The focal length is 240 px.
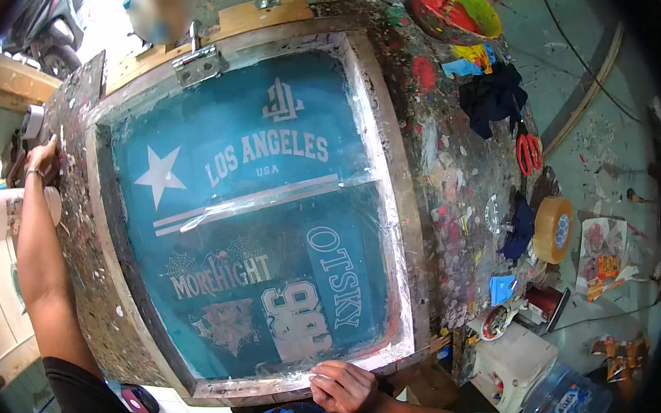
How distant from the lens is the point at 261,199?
0.300 meters

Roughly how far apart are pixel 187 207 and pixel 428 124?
0.377 meters

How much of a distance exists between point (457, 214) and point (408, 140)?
14.6 cm

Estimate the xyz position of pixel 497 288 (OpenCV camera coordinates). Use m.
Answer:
(0.336, 0.157, 0.365)

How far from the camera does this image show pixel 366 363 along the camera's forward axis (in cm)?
32.2

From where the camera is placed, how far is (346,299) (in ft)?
1.084

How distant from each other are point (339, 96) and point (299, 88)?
0.188ft

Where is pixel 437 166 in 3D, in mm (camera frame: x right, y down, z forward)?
(167, -64, 341)

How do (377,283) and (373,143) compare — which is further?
(377,283)

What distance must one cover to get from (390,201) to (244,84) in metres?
0.257

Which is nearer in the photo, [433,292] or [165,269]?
[165,269]

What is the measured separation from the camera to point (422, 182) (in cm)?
33.7

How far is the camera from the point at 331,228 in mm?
320

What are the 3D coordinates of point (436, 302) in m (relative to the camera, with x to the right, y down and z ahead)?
(0.186, 0.164, 0.357)

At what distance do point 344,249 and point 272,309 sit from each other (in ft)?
0.446

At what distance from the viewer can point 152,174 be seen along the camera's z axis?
27.0 cm

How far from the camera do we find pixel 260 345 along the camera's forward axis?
31.4 centimetres

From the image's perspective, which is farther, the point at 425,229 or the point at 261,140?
the point at 425,229

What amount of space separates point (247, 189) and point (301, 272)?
0.135 metres

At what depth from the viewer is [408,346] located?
33.3 centimetres

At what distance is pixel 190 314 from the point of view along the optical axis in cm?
29.3
